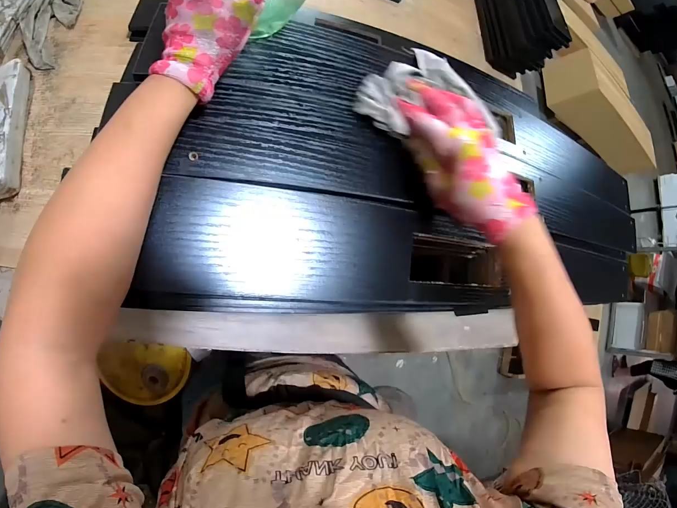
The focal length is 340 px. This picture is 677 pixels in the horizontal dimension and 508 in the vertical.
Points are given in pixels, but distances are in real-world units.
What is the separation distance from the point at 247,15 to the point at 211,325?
1.299ft

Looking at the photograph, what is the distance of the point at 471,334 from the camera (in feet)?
2.087

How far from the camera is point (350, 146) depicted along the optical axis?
11.55 inches

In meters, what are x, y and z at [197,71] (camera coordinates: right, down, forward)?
(-0.097, -0.123, 0.194)

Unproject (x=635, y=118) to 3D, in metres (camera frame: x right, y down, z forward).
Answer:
(2.139, -1.022, 1.625)

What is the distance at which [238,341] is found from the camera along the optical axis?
46.8 centimetres

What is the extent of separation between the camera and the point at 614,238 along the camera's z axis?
1.084 meters

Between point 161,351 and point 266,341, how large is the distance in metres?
0.500

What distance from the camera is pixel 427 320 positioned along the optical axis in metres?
0.600

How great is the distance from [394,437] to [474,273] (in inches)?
10.04

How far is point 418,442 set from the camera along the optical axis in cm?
22.1

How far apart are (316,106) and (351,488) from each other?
297mm

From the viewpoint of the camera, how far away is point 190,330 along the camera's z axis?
1.471 feet

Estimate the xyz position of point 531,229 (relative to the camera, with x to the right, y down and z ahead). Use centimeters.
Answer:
(15.9, -2.1, 25.1)

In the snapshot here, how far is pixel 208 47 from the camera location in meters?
0.189

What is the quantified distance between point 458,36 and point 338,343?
29.17 inches

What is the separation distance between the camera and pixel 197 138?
0.241 m
